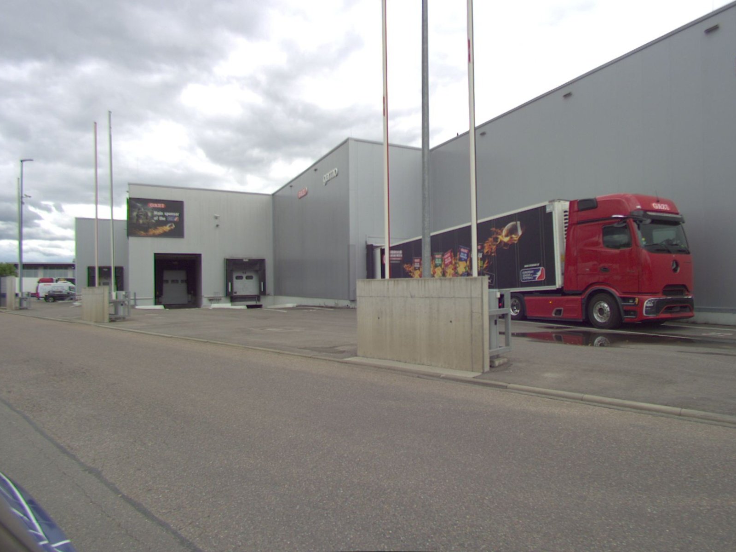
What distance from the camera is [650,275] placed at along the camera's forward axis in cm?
1198

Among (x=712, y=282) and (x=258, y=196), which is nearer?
(x=712, y=282)

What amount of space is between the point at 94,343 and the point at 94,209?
9.63 meters

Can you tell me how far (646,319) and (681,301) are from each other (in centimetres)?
117

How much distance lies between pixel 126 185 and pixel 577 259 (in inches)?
1389

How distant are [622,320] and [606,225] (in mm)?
2779

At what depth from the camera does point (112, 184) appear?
18.8 m

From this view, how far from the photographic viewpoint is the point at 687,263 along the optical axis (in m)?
12.6

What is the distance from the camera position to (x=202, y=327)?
15.9m

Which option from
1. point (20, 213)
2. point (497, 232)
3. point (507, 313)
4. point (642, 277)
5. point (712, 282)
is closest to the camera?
point (507, 313)

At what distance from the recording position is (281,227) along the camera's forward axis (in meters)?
39.4

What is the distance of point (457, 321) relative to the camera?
277 inches

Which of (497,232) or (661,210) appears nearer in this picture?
(661,210)

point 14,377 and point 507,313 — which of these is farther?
point 14,377

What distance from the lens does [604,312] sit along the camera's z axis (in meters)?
12.9

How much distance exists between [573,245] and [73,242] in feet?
189

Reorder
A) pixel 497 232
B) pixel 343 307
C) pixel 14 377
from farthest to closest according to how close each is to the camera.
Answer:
pixel 343 307 → pixel 497 232 → pixel 14 377

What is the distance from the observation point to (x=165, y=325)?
16933 mm

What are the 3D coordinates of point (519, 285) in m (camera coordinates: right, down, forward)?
(5.34, 0.34, 15.95)

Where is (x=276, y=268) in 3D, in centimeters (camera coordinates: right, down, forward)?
(-795, -65, 4045)

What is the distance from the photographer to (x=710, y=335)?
11019 mm

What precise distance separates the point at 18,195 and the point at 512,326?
111ft

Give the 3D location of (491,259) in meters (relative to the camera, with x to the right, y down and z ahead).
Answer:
(4.76, -0.63, 17.37)
